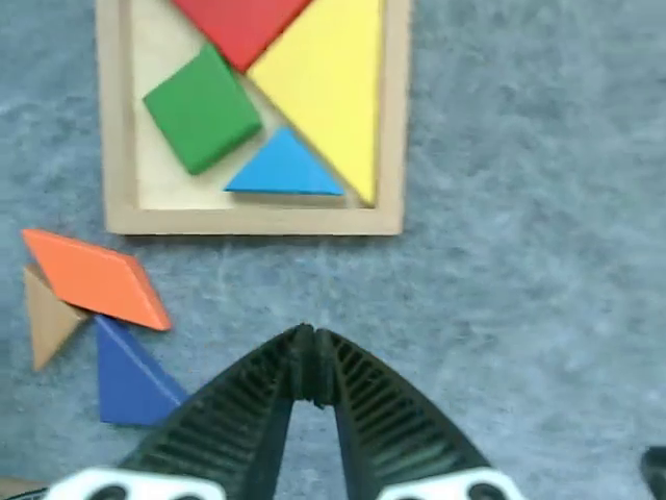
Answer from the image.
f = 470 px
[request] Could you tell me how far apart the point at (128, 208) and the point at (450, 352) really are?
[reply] 5.5 in or so.
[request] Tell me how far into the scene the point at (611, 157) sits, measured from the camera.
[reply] Somewhere near 6.6 in.
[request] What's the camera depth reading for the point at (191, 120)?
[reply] The point at (191, 120) sits about 7.1 in away.
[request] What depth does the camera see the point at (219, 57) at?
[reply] About 6.9 in from the camera.
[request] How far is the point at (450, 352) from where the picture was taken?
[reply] Looks like 7.2 in.
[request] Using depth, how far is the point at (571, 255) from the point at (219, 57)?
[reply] I'd say 5.9 in.
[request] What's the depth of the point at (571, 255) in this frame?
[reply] 6.8 in.
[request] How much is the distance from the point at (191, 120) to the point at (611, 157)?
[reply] They're about 6.1 in apart.
